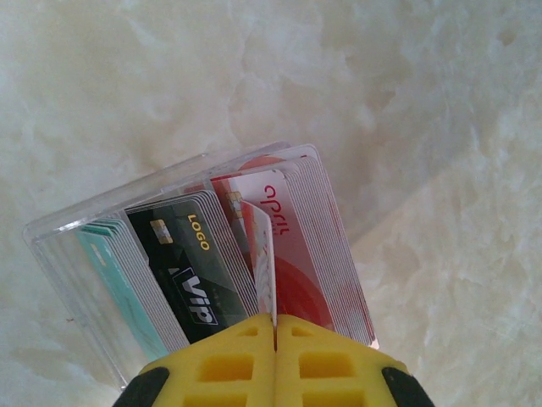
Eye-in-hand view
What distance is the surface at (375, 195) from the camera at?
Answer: ~21.9 centimetres
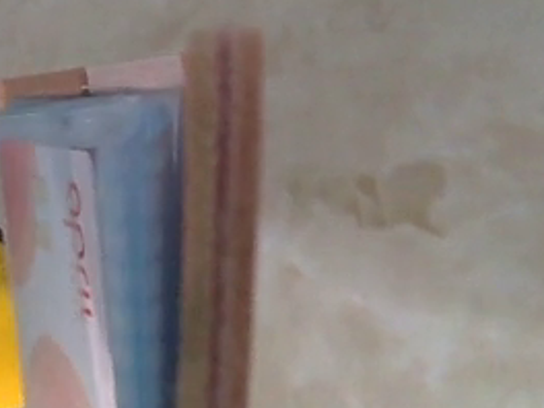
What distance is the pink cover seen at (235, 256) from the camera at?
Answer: ~5.9 centimetres
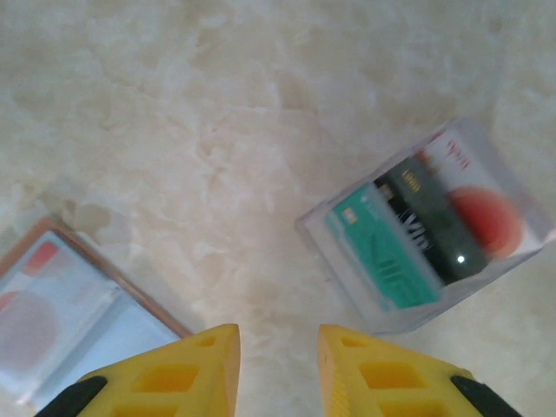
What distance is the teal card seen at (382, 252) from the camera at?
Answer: ~23.3 centimetres
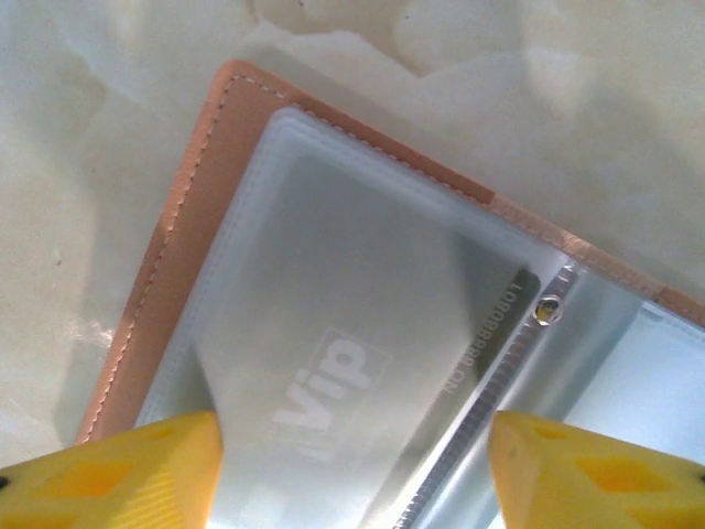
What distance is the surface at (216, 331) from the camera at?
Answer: ~9.1 centimetres
